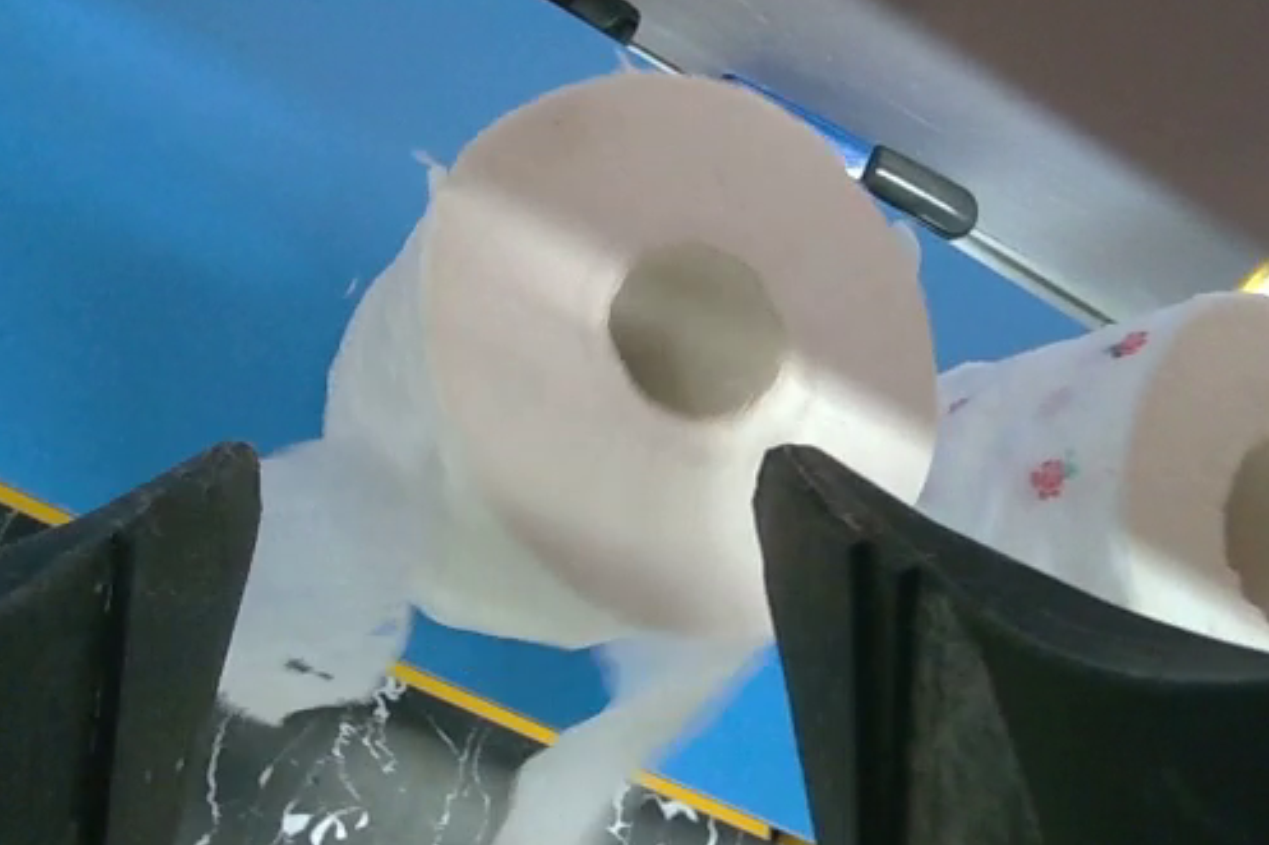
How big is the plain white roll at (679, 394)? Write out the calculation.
True span ≈ 10.2 cm
Edge pixels: (672, 79), (686, 632)
Span in pixels = sqrt((686 - 672)^2 + (632 - 79)^2) = 553 px
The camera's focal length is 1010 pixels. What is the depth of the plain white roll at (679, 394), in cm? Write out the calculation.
Distance from the camera = focal length * true span / span in pixels = 1010 * 10.2 / 553 = 18.6 cm
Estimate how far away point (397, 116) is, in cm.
28.5
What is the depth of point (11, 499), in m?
0.23
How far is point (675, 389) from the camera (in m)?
0.18
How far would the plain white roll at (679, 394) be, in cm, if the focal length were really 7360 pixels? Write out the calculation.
Distance from the camera = focal length * true span / span in pixels = 7360 * 10.2 / 553 = 135.8 cm
